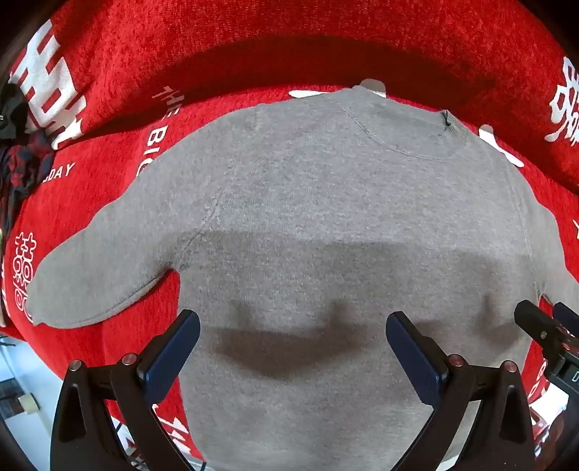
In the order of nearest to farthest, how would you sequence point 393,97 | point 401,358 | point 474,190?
point 401,358 < point 474,190 < point 393,97

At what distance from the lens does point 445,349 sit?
14.5cm

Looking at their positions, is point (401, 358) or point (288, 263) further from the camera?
point (288, 263)

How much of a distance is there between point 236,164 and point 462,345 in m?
0.259

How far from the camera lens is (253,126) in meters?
0.187

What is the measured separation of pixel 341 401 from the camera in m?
0.142

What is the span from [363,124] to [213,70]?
17.7cm

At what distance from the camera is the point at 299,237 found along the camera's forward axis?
16.4 cm

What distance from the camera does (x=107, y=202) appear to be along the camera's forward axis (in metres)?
0.226

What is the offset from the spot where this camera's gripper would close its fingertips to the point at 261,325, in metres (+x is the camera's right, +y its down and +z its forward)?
(-0.021, 0.022, 0.024)

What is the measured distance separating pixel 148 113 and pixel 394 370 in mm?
421

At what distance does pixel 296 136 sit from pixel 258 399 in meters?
0.223

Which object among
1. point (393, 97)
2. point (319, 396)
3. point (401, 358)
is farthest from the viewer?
point (393, 97)

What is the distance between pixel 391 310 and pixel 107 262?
28.0 cm

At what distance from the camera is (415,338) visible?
78mm

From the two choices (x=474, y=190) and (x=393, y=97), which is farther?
(x=393, y=97)

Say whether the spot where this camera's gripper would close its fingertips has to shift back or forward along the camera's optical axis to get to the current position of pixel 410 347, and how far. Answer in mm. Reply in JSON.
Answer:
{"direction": "back", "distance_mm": 52}

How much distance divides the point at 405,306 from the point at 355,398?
3.27 inches

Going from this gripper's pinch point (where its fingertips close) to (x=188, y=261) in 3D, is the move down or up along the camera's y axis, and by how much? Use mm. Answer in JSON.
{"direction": "up", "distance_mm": 24}

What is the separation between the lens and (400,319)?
94mm

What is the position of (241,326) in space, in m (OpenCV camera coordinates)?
(-0.036, 0.058, 0.154)

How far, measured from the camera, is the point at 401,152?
0.180m

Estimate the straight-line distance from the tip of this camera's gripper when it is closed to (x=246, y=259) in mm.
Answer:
51

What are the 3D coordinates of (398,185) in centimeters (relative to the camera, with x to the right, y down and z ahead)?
(9.4, -5.4, 17.4)

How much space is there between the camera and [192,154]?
186 mm

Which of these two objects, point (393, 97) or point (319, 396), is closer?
point (319, 396)

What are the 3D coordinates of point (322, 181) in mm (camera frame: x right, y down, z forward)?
(25, -53, 173)
